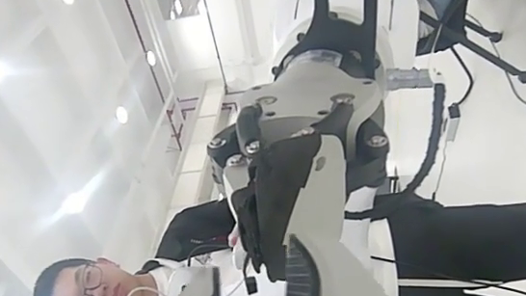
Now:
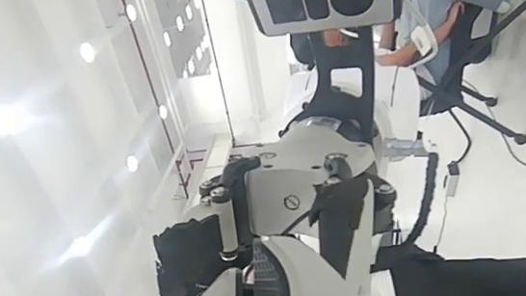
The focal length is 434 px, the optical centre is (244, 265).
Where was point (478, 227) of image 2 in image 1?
[478, 170]
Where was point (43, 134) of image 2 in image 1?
[27, 85]
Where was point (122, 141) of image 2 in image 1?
[110, 90]
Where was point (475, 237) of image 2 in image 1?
[475, 181]
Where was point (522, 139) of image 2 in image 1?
out of view
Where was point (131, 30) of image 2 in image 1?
out of view
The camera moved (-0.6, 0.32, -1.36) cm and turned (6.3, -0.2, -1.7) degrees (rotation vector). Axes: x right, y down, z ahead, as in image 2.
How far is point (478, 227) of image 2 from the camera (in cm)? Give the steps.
Same point in image 1: (478, 170)
Lens distortion: small
With the camera's turn undone = (478, 170) rotated by (-6.3, 0.2, 1.7) degrees = (478, 226)
Parallax in y = 226 - 227 = -1 px, too small to triangulate
Depth by eye: about 281.2 cm
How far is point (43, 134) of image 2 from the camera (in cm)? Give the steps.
Same point in image 1: (27, 85)
Lens distortion: small
With the camera's turn undone = (27, 85) rotated by (-6.3, 0.2, 1.7) degrees = (42, 133)
Parallax in x = 42 - 43 = -1 px, too small to triangulate
Depth by eye: about 469.0 cm
